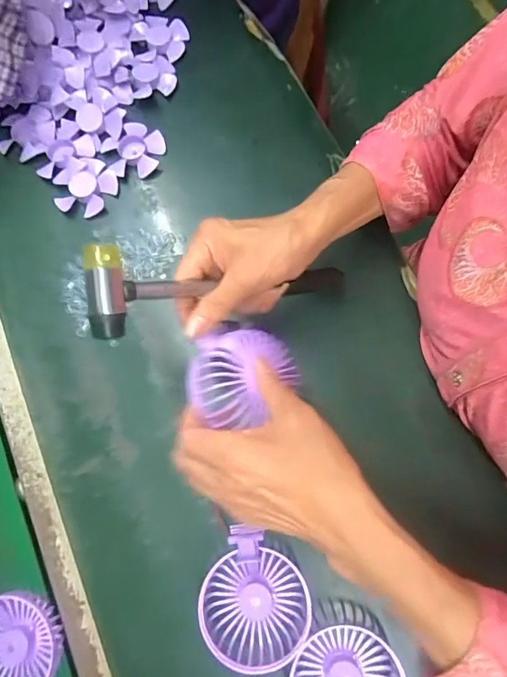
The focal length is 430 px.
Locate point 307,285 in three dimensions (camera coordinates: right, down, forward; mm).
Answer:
(51, -49, 402)

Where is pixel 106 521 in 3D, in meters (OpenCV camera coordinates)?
(-0.136, 0.170, 0.396)

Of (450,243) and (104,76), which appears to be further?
(104,76)

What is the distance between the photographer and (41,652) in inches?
14.52

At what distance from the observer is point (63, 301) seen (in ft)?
1.478

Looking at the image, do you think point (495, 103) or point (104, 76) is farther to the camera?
point (104, 76)

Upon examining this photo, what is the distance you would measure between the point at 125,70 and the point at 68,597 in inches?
22.40

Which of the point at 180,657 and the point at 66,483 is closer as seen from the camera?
the point at 180,657

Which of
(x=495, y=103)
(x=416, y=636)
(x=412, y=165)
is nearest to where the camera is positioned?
(x=416, y=636)

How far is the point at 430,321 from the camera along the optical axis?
0.378 meters

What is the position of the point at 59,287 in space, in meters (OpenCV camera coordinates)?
(-0.206, -0.055, 0.455)

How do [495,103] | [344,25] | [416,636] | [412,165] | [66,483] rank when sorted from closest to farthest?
[416,636]
[495,103]
[412,165]
[66,483]
[344,25]

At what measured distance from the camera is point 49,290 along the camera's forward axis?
0.456 m

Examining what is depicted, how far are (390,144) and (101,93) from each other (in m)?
0.345

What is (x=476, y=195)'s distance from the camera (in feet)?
1.016

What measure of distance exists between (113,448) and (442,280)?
333 millimetres

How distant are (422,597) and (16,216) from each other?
51.4 centimetres

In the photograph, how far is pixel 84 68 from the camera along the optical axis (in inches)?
19.51

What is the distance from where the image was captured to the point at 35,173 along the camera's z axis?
48.6 centimetres

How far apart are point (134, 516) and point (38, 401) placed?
0.496ft

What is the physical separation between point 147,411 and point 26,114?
1.250 feet

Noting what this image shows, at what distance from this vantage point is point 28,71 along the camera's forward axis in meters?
0.495

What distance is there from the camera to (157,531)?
1.290ft
